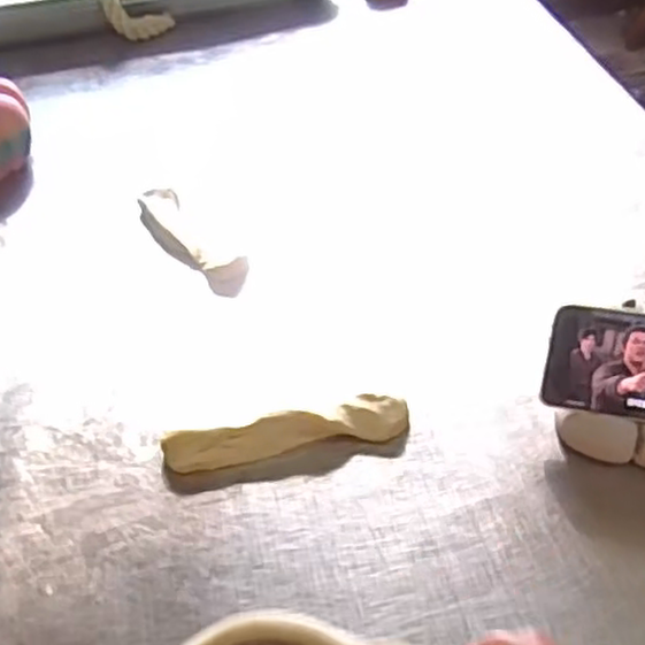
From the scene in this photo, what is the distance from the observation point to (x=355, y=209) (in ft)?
2.728

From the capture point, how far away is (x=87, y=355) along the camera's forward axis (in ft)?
2.203

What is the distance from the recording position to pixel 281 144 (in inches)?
37.80

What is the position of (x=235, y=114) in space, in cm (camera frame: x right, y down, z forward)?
(-10.1, -23.6, 101.7)

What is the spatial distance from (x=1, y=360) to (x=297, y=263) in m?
0.269

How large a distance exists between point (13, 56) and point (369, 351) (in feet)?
2.397

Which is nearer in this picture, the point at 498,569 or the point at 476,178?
the point at 498,569

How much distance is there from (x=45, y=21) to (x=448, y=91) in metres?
0.540

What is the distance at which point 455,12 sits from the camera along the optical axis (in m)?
1.200

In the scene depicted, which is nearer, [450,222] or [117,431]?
[117,431]

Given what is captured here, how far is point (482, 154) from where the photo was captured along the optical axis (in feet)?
3.067

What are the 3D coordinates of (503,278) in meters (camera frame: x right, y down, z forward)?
(0.163, -0.036, 0.750)

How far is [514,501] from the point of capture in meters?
0.542

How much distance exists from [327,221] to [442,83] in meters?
0.341

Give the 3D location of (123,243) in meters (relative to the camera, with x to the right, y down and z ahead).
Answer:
(-0.184, -0.069, 0.787)

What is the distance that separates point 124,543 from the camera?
52.2cm

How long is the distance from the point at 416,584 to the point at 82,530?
224 mm

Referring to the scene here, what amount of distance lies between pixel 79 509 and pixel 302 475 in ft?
0.507

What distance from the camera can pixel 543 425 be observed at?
0.591 meters

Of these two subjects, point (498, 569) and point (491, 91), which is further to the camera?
point (491, 91)

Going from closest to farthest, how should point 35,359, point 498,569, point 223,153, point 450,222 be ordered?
point 498,569 < point 35,359 < point 450,222 < point 223,153

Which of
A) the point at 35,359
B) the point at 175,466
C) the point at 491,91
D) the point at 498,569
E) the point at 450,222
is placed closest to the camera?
the point at 498,569

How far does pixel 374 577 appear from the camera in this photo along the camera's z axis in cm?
50.2
